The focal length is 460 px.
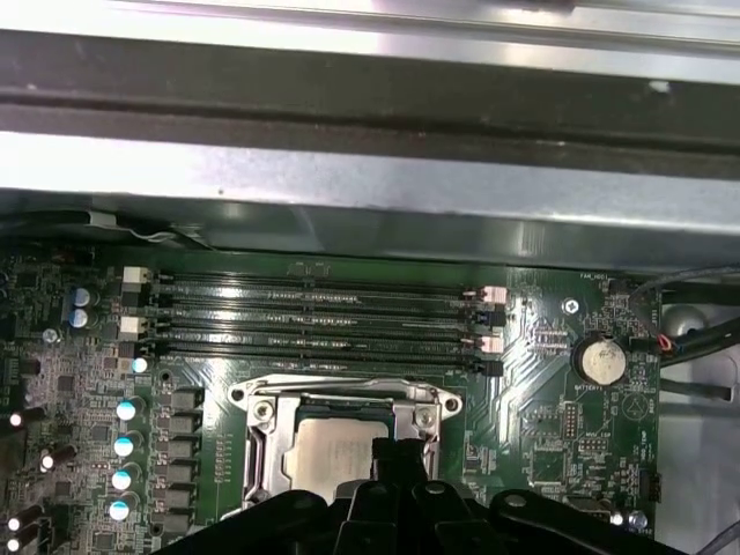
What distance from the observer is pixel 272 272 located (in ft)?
0.659

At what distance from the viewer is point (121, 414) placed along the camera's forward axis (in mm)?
189

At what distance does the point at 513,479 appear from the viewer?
0.667 feet

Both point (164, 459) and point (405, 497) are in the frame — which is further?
point (164, 459)

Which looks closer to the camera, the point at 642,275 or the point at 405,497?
the point at 405,497

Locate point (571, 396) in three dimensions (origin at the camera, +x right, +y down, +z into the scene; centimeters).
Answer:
(9.2, 5.1, 20.6)

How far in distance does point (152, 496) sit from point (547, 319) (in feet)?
0.625

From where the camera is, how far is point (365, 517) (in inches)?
3.91

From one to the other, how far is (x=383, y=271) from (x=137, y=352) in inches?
4.17

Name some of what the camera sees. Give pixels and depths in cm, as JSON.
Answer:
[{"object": "cover", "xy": [348, 397], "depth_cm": 19.8}, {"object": "cpu", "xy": [330, 454], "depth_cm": 19.3}]

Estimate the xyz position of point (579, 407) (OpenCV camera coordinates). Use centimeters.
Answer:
(9.6, 5.6, 20.6)

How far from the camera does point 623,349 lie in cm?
20.7

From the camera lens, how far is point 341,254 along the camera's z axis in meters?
0.199

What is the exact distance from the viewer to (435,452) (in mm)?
195

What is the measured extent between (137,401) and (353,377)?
0.093m

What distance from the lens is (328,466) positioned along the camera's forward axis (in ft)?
0.632

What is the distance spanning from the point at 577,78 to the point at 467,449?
0.178 m

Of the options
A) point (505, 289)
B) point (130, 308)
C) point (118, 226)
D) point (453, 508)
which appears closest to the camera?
point (453, 508)
